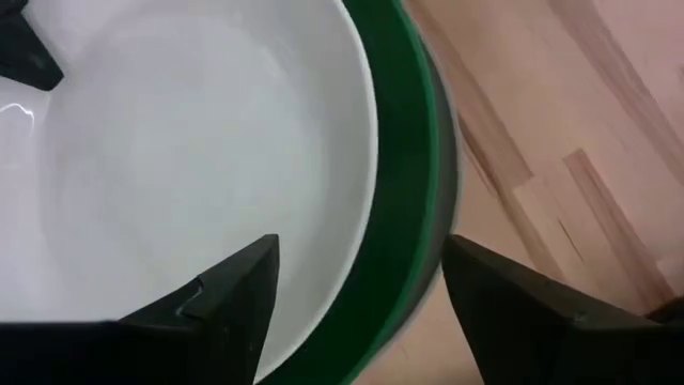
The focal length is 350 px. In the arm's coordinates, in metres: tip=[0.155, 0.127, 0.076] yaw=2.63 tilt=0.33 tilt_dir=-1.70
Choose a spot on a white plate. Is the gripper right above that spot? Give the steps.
White plate: pixel (196, 144)
Where the gripper would land: (379, 216)
Offset right in the picture ≈ -0.101 m
Offset up in the picture ≈ 0.039 m
Picture right, in the arm's axes = (cos(yaw), sin(yaw)) = (cos(2.63), sin(2.63)) = (-0.872, 0.490)
Picture up, in the arm's axes = (-sin(yaw), cos(yaw)) = (-0.490, -0.872)
Move = offset right · picture right + offset up · picture up = -0.101 · (-0.872, 0.490) + 0.039 · (-0.490, -0.872) = (0.069, -0.083) m
Goal = tip + move = (0.155, 0.127) + (0.069, -0.083) = (0.224, 0.044) m
Length of the move = √(0.069² + (-0.083)²) = 0.108 m
Lined up (within 0.02 m)? 0.108 ≥ 0.02, so no
